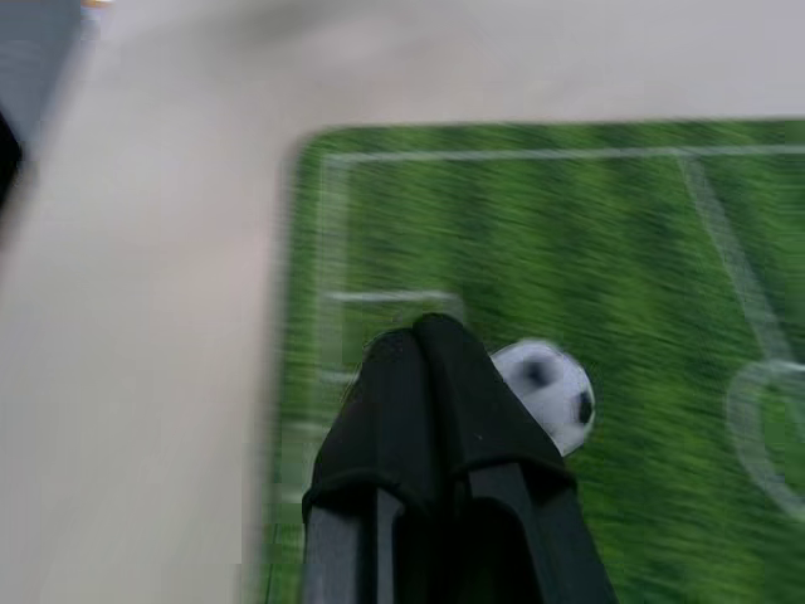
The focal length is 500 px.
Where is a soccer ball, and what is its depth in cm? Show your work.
Location: (546, 378)
Opposite edges: (518, 343), (589, 433)
Apparent span = √((589 − 518)² + (433 − 343)²) = 115 px
True span ≈ 2.5 cm
Distance from the camera = focal length × true span / apparent span = 500 × 2.5 / 115 = 10.9 cm
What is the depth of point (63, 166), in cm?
15.0
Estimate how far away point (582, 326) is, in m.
0.120
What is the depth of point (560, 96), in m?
0.167
